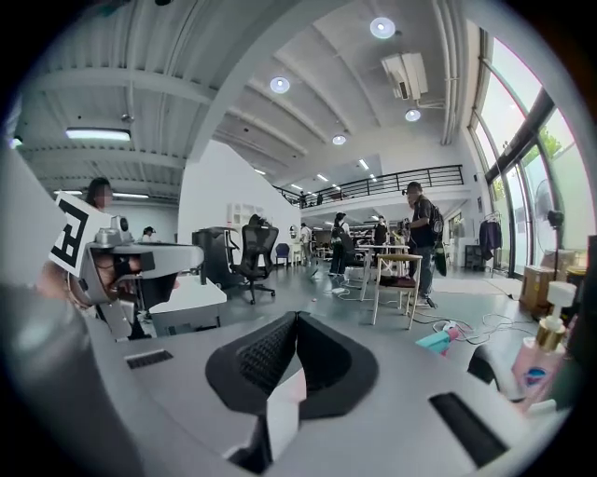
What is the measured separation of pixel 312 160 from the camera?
738.8cm

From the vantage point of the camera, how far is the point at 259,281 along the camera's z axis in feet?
9.337

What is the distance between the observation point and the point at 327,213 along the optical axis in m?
7.057

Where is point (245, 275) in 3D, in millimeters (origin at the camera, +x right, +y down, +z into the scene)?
(-698, 434, 1755)

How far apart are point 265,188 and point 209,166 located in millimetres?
1837

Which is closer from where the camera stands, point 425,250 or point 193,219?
point 425,250

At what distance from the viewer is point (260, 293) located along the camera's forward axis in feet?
6.901

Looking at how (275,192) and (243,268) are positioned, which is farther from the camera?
(275,192)

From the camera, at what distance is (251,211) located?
387.5cm

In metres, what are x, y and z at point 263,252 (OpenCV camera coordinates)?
(-0.479, 0.144, 1.859)

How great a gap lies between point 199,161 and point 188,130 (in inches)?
25.37

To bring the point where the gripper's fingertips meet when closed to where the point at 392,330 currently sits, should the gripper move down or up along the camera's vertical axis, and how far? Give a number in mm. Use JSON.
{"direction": "down", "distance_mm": 751}

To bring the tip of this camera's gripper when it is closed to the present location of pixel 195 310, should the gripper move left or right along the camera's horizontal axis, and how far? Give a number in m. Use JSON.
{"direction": "left", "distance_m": 0.527}

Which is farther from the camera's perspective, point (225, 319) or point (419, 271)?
point (225, 319)

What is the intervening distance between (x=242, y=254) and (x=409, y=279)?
6.218ft

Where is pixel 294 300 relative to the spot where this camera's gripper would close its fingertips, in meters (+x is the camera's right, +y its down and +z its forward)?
(-0.060, 0.763, 1.780)

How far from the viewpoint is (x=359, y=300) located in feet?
5.852

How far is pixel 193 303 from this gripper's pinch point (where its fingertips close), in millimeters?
813

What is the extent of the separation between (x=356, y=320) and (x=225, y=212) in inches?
134.84

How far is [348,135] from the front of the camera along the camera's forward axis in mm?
5855

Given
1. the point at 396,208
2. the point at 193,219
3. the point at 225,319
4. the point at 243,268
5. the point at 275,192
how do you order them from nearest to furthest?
the point at 225,319
the point at 243,268
the point at 193,219
the point at 275,192
the point at 396,208

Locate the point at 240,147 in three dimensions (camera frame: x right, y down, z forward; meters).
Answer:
(-3.142, -5.062, 6.366)

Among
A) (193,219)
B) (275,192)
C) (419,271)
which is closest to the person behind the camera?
(419,271)

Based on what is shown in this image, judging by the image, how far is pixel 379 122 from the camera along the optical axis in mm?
4531

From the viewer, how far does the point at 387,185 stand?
16.964ft

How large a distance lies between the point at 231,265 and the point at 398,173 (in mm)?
6580

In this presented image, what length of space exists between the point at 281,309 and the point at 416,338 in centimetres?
142.2
